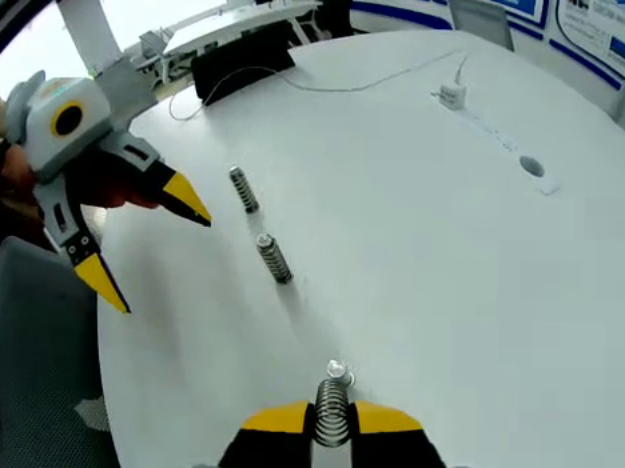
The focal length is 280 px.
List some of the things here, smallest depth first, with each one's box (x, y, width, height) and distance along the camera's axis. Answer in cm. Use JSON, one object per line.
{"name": "white power adapter", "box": [438, 84, 28, 27], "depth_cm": 34.2}
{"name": "black chair", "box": [191, 24, 104, 81], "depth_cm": 45.8}

